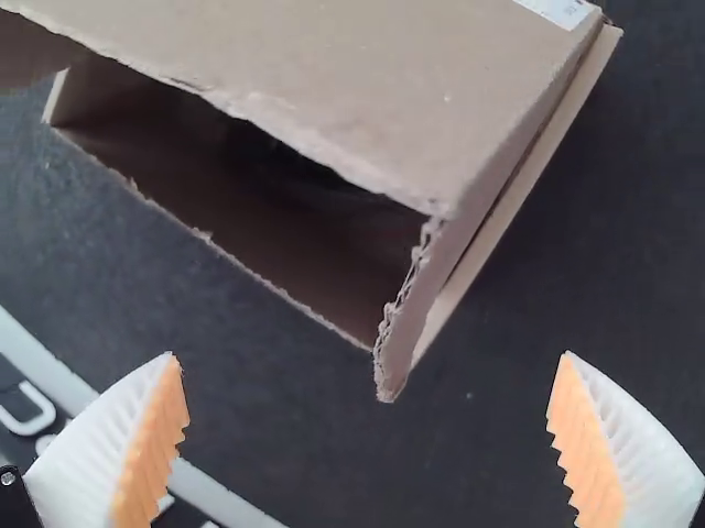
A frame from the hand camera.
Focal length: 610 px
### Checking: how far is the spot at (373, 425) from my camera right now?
11.5 inches.

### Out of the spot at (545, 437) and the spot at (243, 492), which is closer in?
The spot at (545, 437).

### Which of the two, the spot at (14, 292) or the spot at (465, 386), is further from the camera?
The spot at (14, 292).

